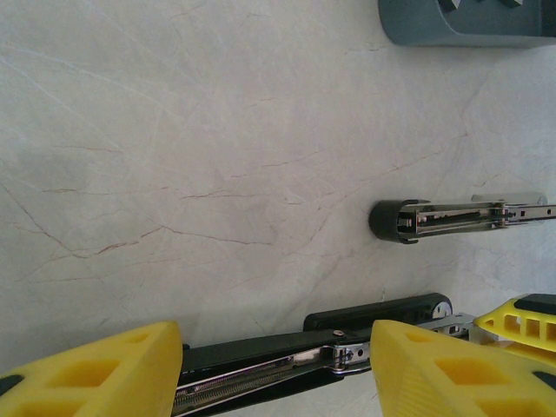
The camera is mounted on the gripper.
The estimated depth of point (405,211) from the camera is 21 centimetres.
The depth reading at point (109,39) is 14 centimetres.
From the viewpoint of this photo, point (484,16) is 28 centimetres away.
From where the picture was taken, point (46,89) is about 13 centimetres away.
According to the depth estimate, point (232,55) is 17 centimetres from the camera.
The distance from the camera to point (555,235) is 42 centimetres.
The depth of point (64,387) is 6 centimetres.
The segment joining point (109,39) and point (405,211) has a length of 18 centimetres.
